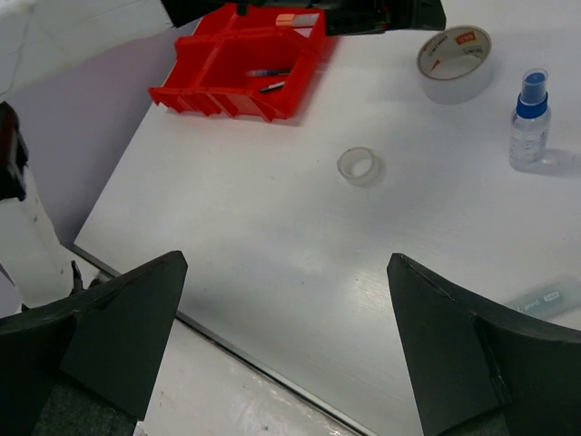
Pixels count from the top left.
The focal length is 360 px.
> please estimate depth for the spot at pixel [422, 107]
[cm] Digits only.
47.1
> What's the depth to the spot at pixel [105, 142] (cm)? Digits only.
79.1
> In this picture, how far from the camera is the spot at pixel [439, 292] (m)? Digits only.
0.097
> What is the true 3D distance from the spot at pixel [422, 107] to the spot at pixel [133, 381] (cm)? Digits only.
46.5
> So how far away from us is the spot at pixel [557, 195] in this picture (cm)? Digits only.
35.6
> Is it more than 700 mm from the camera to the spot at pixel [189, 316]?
nope
